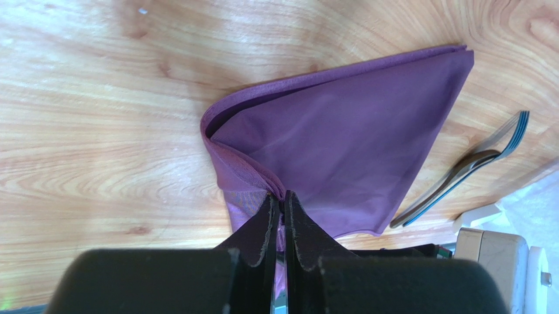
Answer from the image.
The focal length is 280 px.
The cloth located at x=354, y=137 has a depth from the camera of 8.6 inches.
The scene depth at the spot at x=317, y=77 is 6.5 inches.
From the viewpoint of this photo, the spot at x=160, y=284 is 1.2 inches away.
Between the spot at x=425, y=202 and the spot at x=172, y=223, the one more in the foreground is the spot at x=172, y=223.
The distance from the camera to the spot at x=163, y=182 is 7.4 inches.
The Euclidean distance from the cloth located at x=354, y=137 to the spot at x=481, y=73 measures 4.2 inches.
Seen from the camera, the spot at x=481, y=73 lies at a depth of 8.4 inches.
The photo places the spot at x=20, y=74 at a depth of 4.5 inches.
